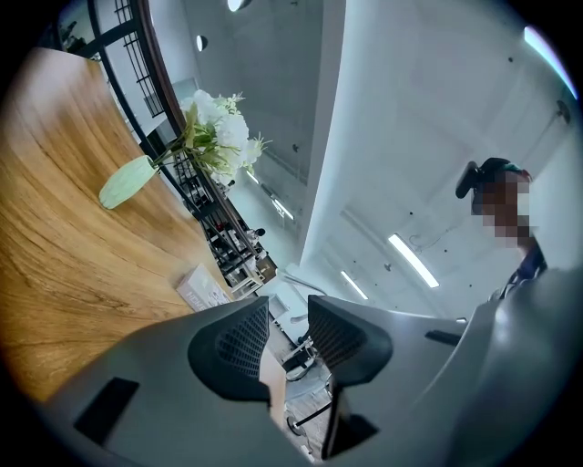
A straight line from the surface at column 276, row 134 to the surface at column 383, row 129 would be 324 cm long.
As far as I can tell, the surface at column 276, row 134 is 388 cm from the camera.
The surface at column 394, row 182 is at a depth of 219 cm.
Of the surface at column 352, row 211 and the surface at column 383, row 129, the one in front from the camera's view is the surface at column 383, row 129.
The distance from the camera to the surface at column 356, row 117 is 123 cm.
The distance from the camera to the surface at column 302, row 303 comes out to 494 cm.
